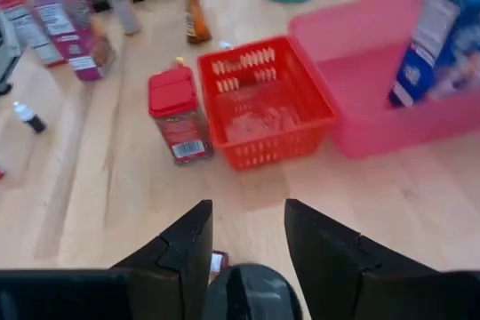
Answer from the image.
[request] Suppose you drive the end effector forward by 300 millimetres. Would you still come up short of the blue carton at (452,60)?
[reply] nope
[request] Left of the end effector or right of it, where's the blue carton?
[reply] right
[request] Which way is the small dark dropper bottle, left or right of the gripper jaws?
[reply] left
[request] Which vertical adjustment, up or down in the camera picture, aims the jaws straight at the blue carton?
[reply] up
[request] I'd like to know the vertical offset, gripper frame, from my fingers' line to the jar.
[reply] up: 5 millimetres
